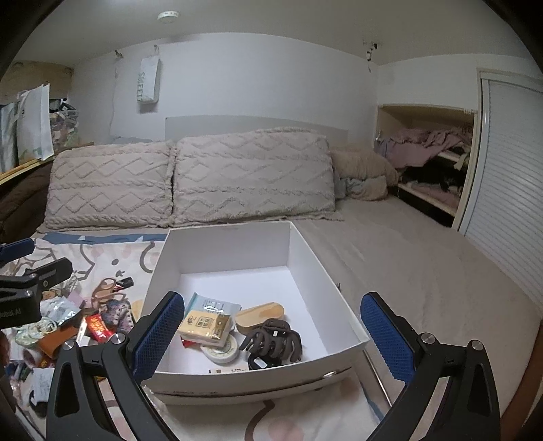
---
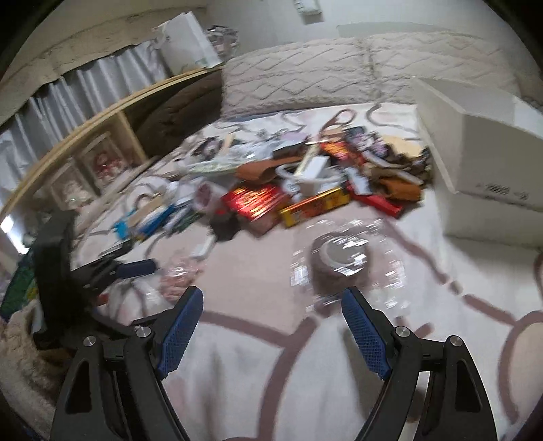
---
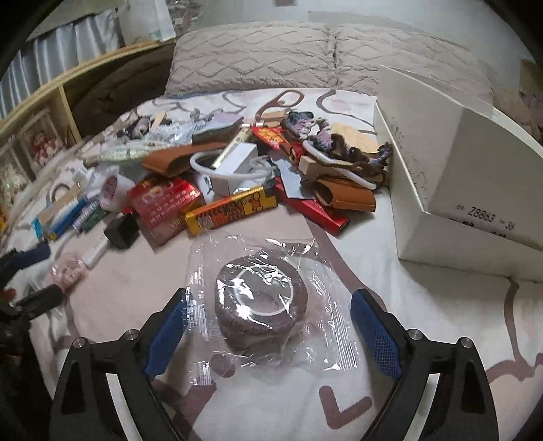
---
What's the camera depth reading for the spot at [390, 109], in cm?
19 centimetres
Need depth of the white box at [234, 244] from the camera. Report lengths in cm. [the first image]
44 centimetres
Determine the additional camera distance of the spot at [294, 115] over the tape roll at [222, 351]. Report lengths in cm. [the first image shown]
86 centimetres
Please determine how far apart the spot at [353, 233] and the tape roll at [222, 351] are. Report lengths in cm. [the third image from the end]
59 centimetres
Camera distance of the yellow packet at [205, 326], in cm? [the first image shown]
28 centimetres
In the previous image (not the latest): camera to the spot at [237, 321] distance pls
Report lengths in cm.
15 centimetres
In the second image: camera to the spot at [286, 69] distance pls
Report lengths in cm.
63 centimetres
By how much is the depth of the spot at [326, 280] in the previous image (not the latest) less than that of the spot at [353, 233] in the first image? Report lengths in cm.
56 centimetres
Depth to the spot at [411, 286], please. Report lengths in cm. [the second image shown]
13 centimetres
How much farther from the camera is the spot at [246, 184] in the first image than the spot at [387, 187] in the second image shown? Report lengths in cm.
57 centimetres
